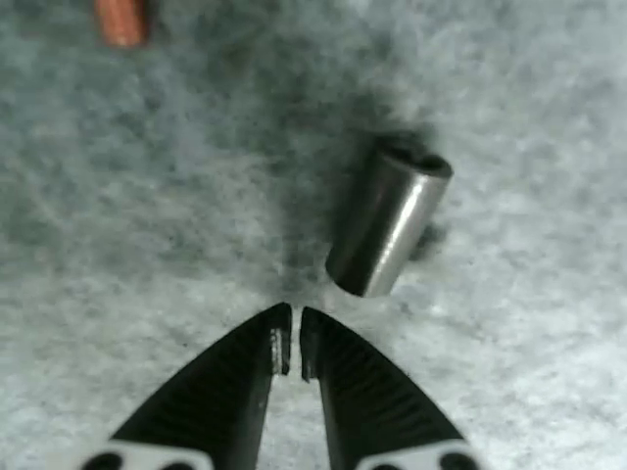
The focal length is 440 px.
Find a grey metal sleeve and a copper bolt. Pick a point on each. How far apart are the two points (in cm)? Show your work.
Grey metal sleeve: pixel (397, 196), depth ≈ 9.6 cm
Copper bolt: pixel (122, 17), depth ≈ 8.0 cm
Difference across the image ≈ 6.1 cm
Depth difference = 9.6 - 8.0 = 1.6 cm
Distance = √(difference across the image² + depth difference²) = √(6.1² + 1.6²) = 6.3 cm
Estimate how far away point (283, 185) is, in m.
0.104
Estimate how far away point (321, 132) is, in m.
0.097
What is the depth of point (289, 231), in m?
0.111
